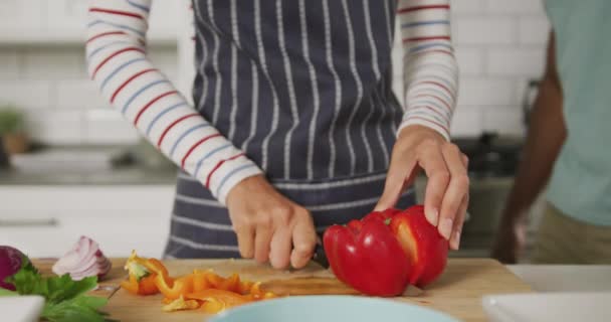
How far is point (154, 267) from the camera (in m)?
0.703
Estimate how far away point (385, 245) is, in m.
0.727
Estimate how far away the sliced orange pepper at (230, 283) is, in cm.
69.5
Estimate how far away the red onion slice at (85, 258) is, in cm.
75.0
